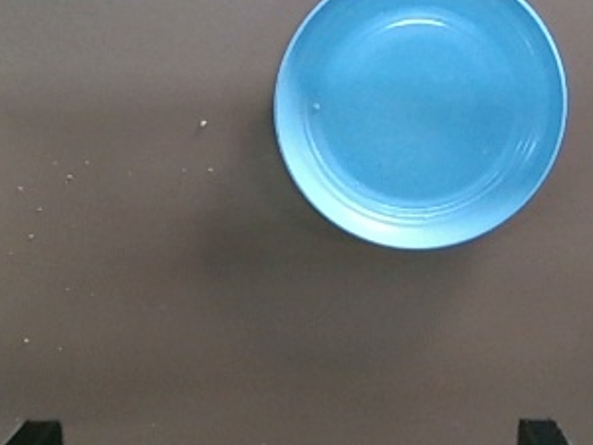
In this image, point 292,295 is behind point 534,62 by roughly 0.077 m.
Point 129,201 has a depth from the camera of 0.559 m.
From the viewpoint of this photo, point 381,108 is 0.527 m away.
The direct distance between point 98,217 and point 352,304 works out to 0.196 m.
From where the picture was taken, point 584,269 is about 0.571 m away.
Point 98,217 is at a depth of 0.564 m.
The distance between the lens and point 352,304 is 0.583 m.
